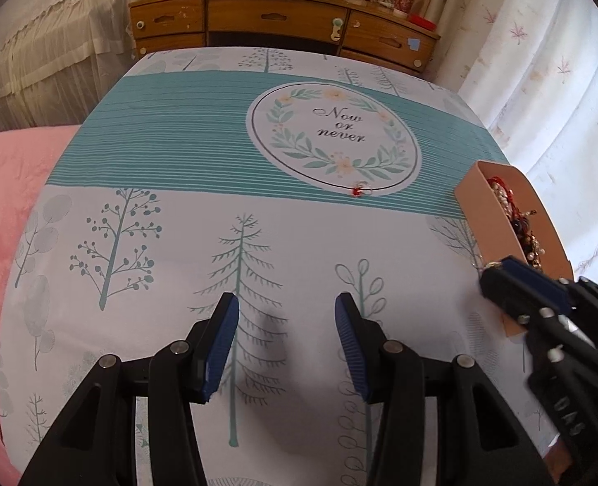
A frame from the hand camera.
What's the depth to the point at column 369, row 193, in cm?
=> 22.1 centimetres.
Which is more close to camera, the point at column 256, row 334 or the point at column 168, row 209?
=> The point at column 256, row 334.
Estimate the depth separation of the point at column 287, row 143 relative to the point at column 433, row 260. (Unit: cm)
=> 3.7 centimetres.
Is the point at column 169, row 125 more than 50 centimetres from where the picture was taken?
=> No.
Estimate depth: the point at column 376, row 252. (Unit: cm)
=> 19.3 centimetres.
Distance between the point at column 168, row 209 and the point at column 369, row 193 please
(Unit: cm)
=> 17.3 centimetres.
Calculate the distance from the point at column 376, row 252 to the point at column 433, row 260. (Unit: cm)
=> 5.8 centimetres.
